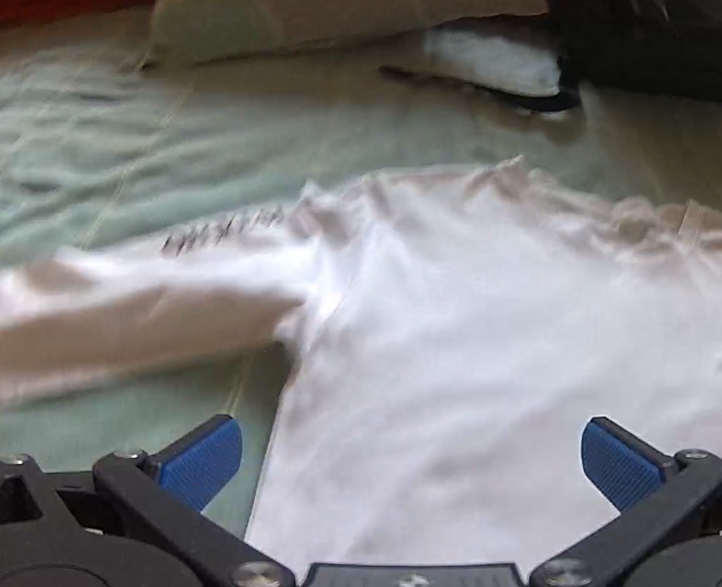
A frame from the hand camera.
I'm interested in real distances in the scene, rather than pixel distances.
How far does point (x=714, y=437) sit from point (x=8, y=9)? Best guess: 101.2cm.
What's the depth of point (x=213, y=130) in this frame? Point (x=213, y=130) sits about 44.8cm away.
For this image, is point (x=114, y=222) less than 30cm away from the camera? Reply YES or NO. NO
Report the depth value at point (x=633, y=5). About 42.1cm from the camera.
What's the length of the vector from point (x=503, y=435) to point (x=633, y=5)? About 44.2cm, straight-line.
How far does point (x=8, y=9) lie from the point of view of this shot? The depth is 59.6cm.
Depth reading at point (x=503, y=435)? That's 28.2cm.
